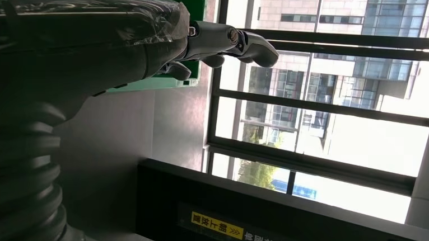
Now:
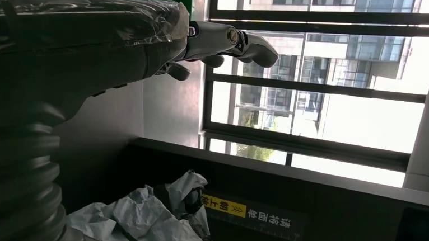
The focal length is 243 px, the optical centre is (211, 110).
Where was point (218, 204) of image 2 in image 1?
[218, 225]
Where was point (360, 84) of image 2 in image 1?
[367, 102]
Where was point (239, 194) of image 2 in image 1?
[238, 218]
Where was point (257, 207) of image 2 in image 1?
[253, 230]
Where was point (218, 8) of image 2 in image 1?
[227, 21]
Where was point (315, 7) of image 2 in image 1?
[323, 25]
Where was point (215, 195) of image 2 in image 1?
[215, 217]
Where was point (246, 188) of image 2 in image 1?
[244, 212]
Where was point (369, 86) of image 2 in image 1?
[376, 106]
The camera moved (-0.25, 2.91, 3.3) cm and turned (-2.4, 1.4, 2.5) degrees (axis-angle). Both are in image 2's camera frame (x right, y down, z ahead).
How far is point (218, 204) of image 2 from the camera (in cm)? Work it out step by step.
Same point in image 1: (218, 225)
Lens distortion: small
Without the rotation = (218, 225) rotated by (2.4, -1.4, -2.5) degrees = (217, 212)
Disparity in y = 212 − 204 = 8 px, too small to triangulate
Estimated depth ≈ 40.1 cm
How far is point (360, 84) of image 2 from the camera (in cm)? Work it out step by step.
Same point in image 1: (367, 102)
Lens distortion: small
Without the rotation = (367, 102) rotated by (2.4, -1.4, -2.5) degrees = (358, 85)
Disparity in x = 358 − 360 = -2 px, too small to triangulate
Estimated depth ≈ 235.4 cm
